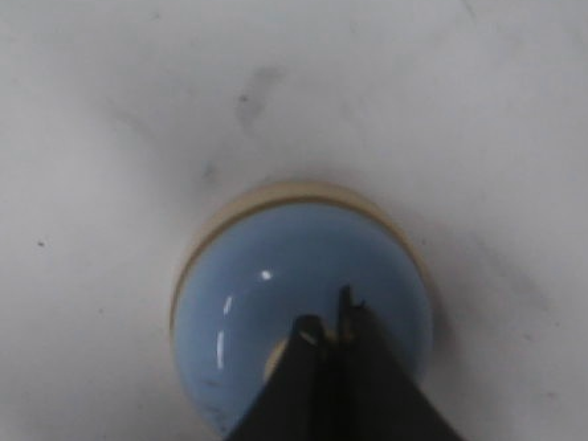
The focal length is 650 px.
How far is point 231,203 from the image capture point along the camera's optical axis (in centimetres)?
15.6

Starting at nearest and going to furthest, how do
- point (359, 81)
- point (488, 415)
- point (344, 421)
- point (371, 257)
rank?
point (344, 421), point (371, 257), point (359, 81), point (488, 415)

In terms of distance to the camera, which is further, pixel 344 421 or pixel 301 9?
pixel 301 9

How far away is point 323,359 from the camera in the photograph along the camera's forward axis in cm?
9.8

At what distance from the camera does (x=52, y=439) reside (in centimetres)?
16.8

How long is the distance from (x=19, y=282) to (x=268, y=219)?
0.209ft

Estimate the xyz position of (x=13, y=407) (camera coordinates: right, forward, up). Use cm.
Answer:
(-6.8, 16.5, -4.5)

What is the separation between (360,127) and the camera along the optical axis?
0.157 metres

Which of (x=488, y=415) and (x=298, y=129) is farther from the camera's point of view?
(x=488, y=415)

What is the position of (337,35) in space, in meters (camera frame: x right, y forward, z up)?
(0.010, 0.151, 0.044)

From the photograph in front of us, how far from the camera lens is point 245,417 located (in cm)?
8.3

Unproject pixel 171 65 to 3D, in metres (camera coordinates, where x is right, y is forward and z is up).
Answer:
(-0.028, 0.150, 0.036)

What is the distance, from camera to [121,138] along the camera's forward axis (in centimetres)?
15.2

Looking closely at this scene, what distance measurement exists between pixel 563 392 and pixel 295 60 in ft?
0.377

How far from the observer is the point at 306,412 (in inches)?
3.27

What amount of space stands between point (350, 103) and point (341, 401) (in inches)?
3.04

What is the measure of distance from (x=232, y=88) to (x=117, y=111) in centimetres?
2.7

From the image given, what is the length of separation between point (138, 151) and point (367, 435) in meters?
0.097

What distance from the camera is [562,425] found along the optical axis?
0.594 feet

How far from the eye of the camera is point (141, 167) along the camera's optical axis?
154 mm

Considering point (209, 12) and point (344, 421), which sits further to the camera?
point (209, 12)

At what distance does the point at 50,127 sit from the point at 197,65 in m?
0.036

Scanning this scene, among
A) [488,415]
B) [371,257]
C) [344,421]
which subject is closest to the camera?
[344,421]
